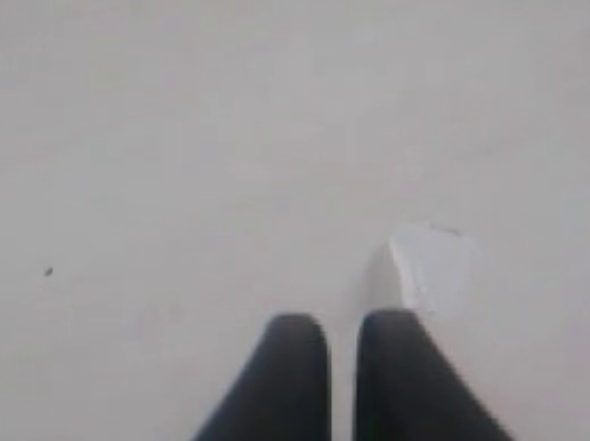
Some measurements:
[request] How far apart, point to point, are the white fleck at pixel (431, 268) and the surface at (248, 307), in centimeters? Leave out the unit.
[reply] 4.2
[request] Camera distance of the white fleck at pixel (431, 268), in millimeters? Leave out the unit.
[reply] 251
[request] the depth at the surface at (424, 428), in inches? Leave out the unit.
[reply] 3.6
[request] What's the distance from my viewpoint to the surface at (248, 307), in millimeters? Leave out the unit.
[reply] 241
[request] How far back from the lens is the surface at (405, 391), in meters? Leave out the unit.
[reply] 0.097
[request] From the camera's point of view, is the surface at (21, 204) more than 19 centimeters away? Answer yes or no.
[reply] Yes
